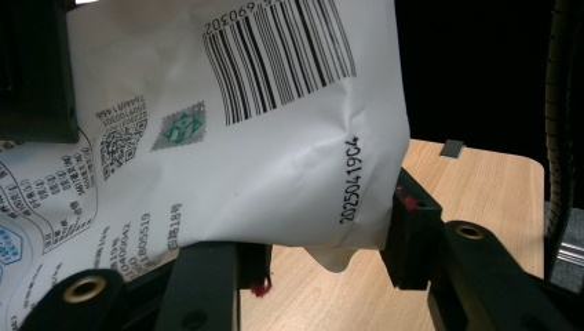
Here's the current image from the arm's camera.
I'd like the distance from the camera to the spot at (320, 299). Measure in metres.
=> 0.213 m
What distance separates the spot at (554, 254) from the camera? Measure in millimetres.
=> 240 mm
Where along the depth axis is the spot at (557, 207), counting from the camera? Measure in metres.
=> 0.210 m
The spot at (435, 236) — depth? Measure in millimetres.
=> 72 mm
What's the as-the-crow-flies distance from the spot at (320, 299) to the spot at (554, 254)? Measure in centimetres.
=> 19.5 cm
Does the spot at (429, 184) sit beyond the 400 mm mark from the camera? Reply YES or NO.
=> NO
